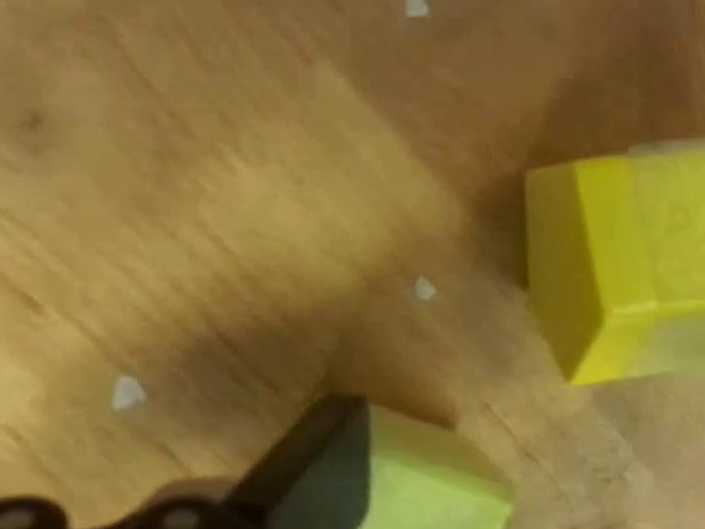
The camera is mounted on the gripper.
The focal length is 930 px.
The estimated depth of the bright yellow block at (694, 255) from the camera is 13.7cm.
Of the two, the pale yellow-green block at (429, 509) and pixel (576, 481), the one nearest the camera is the pale yellow-green block at (429, 509).
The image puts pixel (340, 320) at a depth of 17.3cm.
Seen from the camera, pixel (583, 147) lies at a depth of 16.8cm.
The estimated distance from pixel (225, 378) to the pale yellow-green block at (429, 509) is 4.7cm.
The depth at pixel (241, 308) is 16.9cm.
